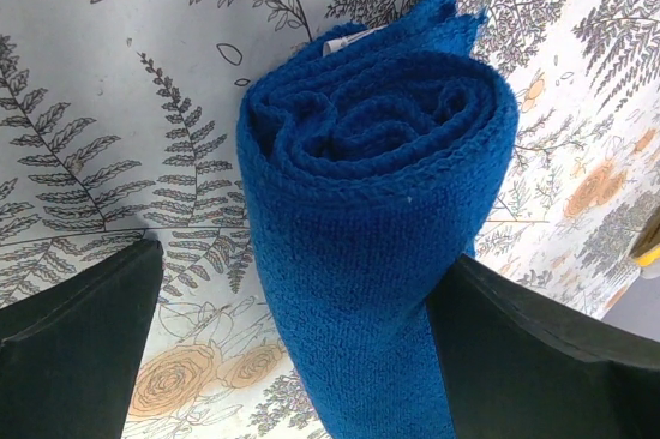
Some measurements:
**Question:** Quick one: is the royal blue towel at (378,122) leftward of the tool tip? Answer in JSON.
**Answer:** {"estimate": false}

